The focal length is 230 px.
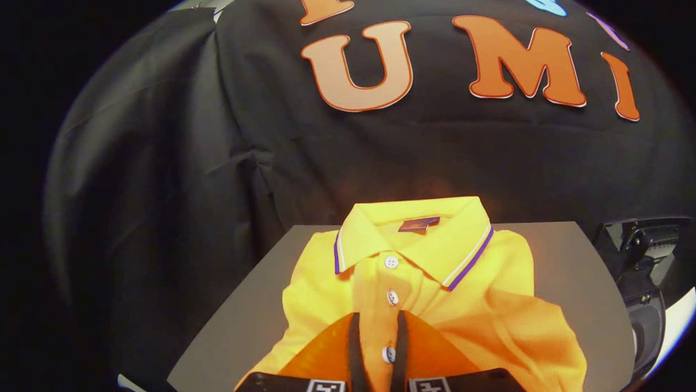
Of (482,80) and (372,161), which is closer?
(482,80)

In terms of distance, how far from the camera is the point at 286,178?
2.433 ft

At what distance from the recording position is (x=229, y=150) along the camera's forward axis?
645mm

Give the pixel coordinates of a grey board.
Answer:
(244, 331)

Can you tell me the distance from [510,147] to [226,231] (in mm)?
879

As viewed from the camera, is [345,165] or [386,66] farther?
[345,165]

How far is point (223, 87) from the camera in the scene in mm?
629

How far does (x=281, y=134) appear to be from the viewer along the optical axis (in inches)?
27.69

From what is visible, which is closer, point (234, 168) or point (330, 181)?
point (234, 168)

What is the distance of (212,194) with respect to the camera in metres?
0.606

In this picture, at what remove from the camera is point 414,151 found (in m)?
0.623

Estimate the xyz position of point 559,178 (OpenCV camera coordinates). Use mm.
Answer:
(636, -88, 472)

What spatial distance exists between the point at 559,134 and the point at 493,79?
268 millimetres

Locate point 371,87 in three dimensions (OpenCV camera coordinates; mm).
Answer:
(53, -350, 569)

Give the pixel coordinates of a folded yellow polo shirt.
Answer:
(486, 302)

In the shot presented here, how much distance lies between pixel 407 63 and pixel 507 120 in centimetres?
32.0

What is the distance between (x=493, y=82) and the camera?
0.442 meters

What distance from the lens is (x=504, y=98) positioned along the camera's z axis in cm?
45.1

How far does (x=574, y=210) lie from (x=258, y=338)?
92.0 centimetres
